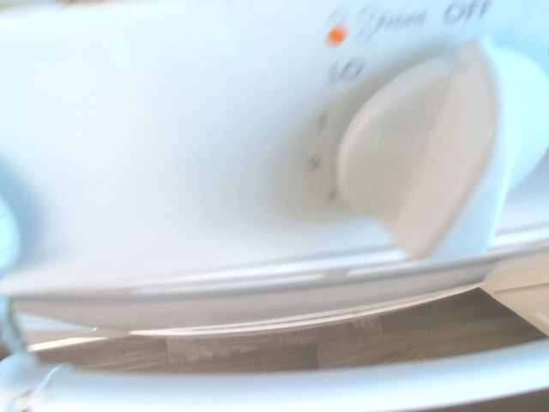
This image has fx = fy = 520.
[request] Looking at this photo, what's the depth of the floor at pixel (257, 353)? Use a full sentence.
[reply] The z-distance from the camera to the floor at pixel (257, 353) is 98.7 centimeters.
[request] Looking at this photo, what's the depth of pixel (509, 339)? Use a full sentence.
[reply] The z-distance from the camera to pixel (509, 339) is 102.9 centimeters.
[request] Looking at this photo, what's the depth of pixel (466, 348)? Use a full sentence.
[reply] The z-distance from the camera to pixel (466, 348) is 102.1 centimeters.
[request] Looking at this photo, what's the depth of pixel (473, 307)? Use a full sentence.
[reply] The z-distance from the camera to pixel (473, 307) is 103.8 centimeters.
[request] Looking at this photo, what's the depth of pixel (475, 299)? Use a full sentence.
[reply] The z-distance from the camera to pixel (475, 299) is 104.1 centimeters.
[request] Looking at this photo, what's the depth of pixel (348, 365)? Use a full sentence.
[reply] The z-distance from the camera to pixel (348, 365) is 99.8 centimeters.
